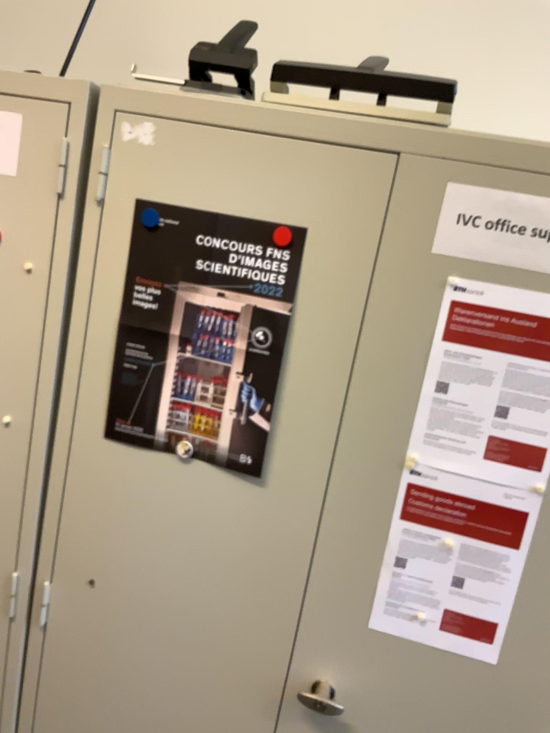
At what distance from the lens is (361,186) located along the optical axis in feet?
3.12

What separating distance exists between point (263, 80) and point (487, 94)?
515 mm

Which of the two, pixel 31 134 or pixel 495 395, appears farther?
pixel 31 134

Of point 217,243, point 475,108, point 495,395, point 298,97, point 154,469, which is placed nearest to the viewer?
point 495,395

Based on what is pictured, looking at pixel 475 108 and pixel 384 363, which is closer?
pixel 384 363

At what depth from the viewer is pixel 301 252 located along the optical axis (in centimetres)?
98

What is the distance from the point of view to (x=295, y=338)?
100 cm

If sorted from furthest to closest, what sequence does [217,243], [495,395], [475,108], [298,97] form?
[475,108] → [298,97] → [217,243] → [495,395]

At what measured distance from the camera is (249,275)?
100 centimetres

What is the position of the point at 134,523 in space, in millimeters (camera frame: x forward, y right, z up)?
(1113, -251, -298)

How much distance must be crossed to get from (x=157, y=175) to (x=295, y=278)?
0.94 feet

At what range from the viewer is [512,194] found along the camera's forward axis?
0.90m

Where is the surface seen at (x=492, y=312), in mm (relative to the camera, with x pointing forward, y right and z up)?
(926, 328, 70)

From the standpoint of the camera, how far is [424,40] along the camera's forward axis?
139 centimetres

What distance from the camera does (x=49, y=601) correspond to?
1177 mm

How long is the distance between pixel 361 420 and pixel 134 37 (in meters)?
1.15

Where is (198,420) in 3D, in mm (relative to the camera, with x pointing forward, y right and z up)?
(1053, -130, -106)

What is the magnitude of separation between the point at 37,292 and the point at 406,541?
2.51 ft

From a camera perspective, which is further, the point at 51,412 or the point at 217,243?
the point at 51,412

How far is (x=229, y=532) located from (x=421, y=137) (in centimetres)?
72

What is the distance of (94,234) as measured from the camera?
106 centimetres

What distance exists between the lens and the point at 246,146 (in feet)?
3.22

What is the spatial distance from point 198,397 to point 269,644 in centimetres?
45
